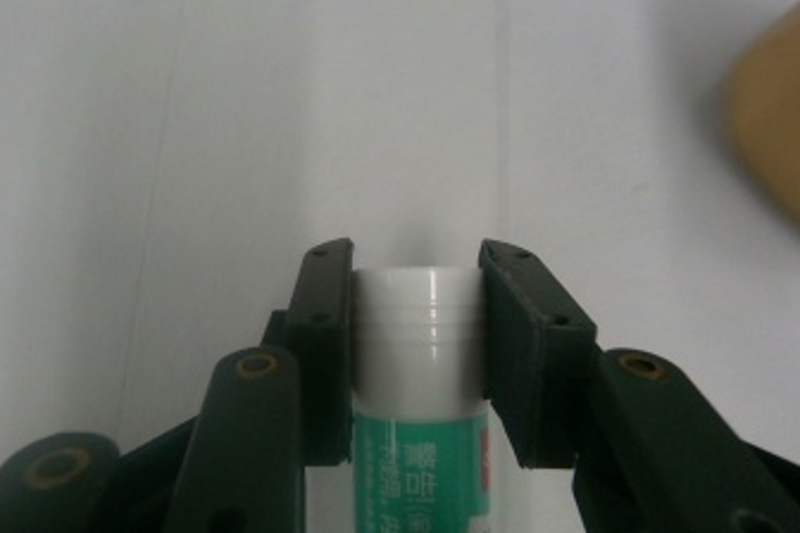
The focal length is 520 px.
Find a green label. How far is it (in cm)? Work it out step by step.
Pixel: (422, 469)
Edge pixels: (355, 477), (489, 477)
Size in the image = 489 - 355 = 134 px
Real size ~ 2.3 cm
Distance = focal length * real size / size in the image = 520 * 2.3 / 134 = 8.9 cm
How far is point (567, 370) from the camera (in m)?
0.073
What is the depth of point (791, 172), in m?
0.133
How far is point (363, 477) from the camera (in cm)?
8.9
